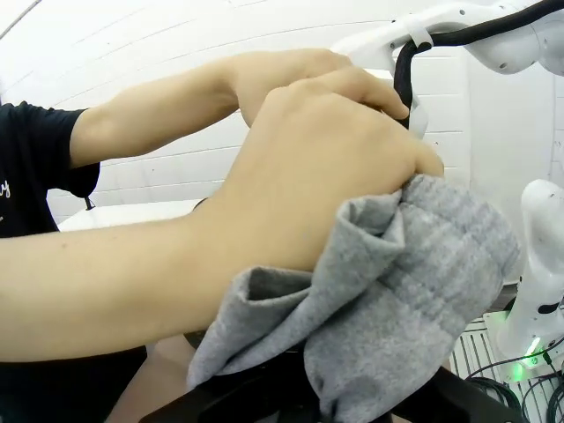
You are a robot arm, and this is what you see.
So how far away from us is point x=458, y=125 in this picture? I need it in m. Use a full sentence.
Along the camera's viewing axis, point x=458, y=125 is 1.478 m out.
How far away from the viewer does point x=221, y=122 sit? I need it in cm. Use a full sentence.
Point x=221, y=122 is at a depth of 173.2 cm.
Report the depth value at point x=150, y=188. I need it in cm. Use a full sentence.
From where the picture was taken, point x=150, y=188 is about 202.3 cm away.
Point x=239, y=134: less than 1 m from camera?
nope
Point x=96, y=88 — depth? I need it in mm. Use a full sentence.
From where the picture was taken, point x=96, y=88 is about 1821 mm away.
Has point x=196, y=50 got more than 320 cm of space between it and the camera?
nope
